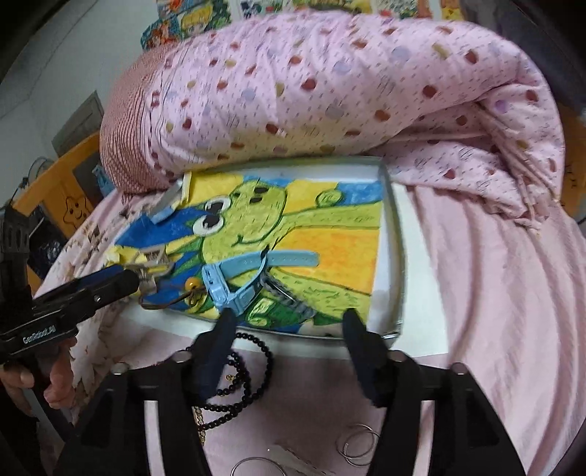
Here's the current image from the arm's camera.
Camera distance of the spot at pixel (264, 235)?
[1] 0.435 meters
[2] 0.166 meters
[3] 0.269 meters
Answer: [3] 0.269 meters
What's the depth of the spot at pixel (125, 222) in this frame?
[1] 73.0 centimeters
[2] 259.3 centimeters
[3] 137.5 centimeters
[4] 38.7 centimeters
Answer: [4] 38.7 centimeters
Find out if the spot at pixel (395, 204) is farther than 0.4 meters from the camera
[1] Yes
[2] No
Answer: [2] No
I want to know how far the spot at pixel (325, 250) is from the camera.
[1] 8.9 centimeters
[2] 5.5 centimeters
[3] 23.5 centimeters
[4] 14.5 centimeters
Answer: [3] 23.5 centimeters
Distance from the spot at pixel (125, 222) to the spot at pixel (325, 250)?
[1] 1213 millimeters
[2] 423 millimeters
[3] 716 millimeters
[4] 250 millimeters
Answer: [2] 423 millimeters
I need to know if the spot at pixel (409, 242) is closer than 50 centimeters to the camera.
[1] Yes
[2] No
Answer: [1] Yes
